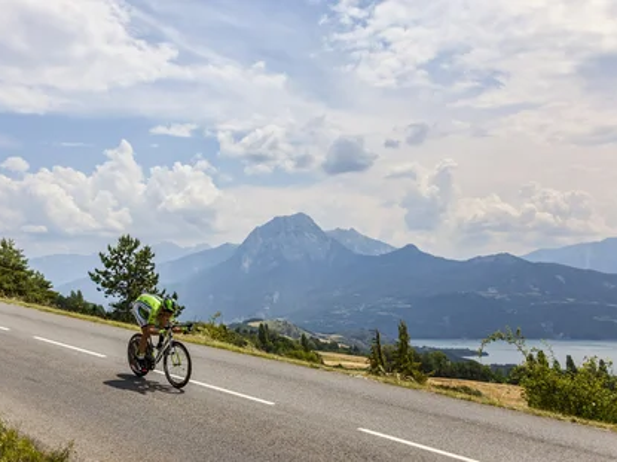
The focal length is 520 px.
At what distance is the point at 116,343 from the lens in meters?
15.4

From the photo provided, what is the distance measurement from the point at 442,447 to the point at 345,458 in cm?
159

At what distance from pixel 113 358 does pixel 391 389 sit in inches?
272

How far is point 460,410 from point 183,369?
5.45 meters

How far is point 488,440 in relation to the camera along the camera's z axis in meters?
8.20

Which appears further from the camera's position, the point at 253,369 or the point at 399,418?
the point at 253,369

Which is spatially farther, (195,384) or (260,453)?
(195,384)

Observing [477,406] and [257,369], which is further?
[257,369]

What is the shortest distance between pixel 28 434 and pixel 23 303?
2181 cm

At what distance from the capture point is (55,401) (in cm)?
885

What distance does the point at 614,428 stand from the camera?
9907 mm

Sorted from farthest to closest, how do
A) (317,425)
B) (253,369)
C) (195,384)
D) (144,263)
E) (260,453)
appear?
(144,263) → (253,369) → (195,384) → (317,425) → (260,453)

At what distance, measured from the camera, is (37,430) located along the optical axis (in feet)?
24.3

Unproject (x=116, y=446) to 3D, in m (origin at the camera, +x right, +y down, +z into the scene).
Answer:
(-2.61, 2.93, 6.95)

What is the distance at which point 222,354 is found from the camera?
49.8ft

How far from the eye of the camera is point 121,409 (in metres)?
8.66

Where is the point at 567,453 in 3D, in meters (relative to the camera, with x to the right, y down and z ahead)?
(3.72, 3.22, 7.82)

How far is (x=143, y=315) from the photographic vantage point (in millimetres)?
10849

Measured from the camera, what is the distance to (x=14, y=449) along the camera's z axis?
654cm

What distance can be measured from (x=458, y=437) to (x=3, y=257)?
6512 cm

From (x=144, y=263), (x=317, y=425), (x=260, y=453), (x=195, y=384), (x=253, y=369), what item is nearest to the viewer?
(x=260, y=453)

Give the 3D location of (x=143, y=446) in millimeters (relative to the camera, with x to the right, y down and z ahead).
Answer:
(-2255, 2941, 6995)

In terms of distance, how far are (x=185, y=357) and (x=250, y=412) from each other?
232 centimetres
